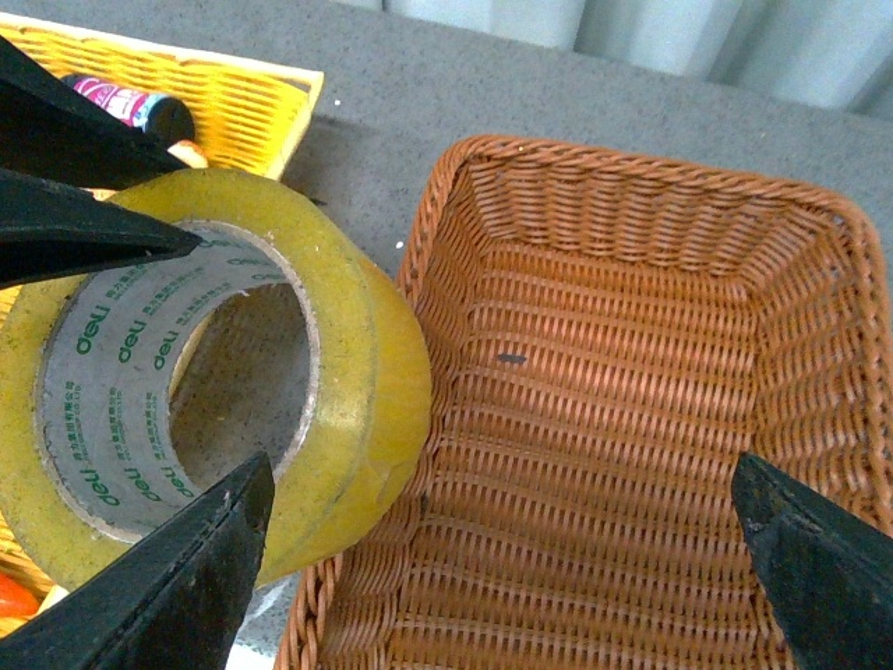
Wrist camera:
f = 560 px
The lateral shift required before the jaws line up with the tape is 4 inches left.
In the pointing direction, the distance still to close between the jaws and the tape is 2 inches.
